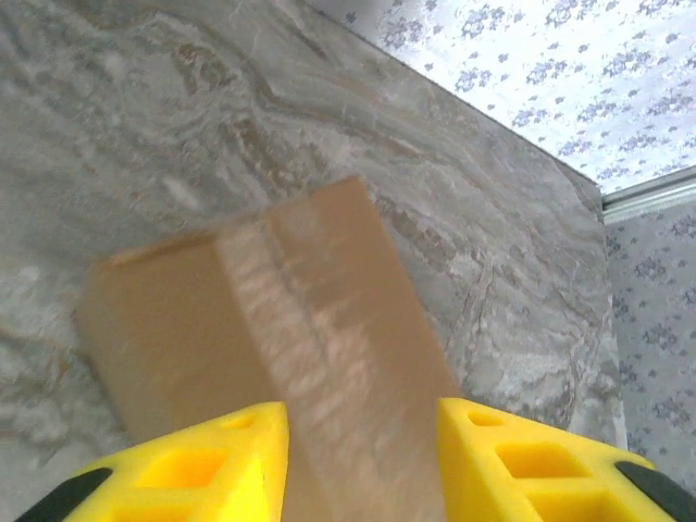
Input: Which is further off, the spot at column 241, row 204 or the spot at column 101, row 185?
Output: spot at column 241, row 204
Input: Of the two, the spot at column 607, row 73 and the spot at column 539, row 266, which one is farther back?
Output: spot at column 539, row 266
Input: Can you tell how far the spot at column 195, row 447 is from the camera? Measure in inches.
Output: 2.8
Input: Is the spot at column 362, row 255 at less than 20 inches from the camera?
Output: yes
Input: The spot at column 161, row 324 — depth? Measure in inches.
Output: 6.1
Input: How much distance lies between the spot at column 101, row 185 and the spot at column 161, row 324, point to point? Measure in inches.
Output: 7.9
